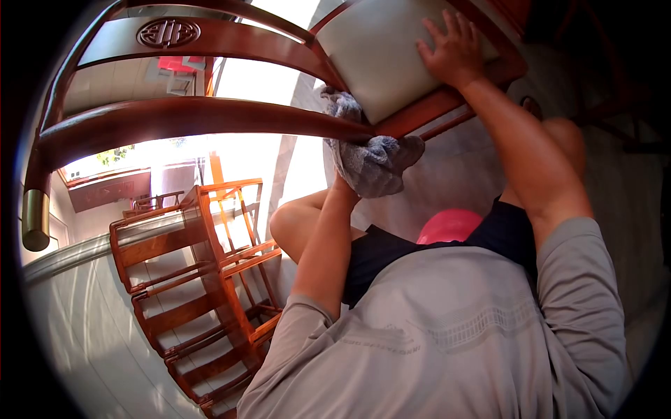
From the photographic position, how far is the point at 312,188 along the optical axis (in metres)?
1.07

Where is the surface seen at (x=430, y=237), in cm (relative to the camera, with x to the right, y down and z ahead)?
(27.7, 6.3, 68.0)

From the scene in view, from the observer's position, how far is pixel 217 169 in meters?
1.46

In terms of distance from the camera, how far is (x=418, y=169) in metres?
0.80

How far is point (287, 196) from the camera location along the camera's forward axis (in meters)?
1.14

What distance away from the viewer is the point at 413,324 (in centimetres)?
23.8

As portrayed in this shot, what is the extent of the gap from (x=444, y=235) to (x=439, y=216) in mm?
142

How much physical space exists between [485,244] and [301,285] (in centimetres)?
35.8

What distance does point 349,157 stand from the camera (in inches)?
14.85

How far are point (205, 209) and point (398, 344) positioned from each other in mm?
1054

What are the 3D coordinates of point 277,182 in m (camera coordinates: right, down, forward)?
(-0.399, -0.206, 1.169)

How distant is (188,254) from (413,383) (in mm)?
1467

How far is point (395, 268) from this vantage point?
14.89 inches

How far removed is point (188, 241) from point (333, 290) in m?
1.23

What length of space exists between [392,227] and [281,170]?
2.218ft

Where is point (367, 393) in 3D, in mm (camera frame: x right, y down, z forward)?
(20, 173, 160)

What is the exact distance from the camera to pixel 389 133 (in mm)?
400

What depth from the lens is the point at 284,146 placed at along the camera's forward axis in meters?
1.08
